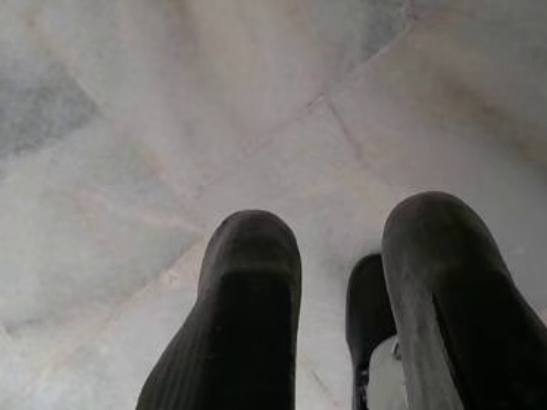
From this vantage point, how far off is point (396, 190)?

0.643 m

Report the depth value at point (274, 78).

0.661 m

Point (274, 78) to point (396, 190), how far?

0.180 m

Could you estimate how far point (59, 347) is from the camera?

0.678 m

